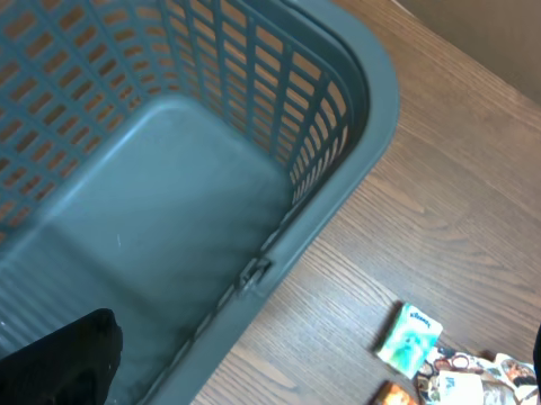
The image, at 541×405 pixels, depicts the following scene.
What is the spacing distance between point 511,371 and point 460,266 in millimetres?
142

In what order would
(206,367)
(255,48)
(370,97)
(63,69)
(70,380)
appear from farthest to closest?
(63,69) → (255,48) → (370,97) → (206,367) → (70,380)

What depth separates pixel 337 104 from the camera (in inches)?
11.20

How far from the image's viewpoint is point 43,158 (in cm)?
40.3

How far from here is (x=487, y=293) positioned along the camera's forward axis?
0.46 m

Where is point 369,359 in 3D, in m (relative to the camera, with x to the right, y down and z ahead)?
(0.124, 0.197, 0.446)

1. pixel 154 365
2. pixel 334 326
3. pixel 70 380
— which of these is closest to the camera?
pixel 70 380

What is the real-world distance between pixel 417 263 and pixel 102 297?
391 mm

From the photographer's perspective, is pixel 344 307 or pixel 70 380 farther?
pixel 344 307

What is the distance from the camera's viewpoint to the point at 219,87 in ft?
1.33

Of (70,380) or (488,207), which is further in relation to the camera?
(488,207)

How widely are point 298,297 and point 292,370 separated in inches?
3.44

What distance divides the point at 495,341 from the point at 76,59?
577 millimetres

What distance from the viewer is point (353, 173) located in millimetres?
202

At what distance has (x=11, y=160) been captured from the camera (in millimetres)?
374

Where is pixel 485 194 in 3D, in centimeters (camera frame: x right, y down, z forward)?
(30.8, -1.2, 49.5)

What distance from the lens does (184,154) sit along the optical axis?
0.47 m

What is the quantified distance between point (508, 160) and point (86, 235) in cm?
57.9

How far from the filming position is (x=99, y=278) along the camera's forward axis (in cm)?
44.2

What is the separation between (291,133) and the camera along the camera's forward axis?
0.37 meters

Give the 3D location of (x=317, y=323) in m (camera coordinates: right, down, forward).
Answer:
(0.060, 0.152, 0.456)

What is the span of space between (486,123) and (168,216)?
472 mm

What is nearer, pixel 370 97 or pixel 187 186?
pixel 370 97
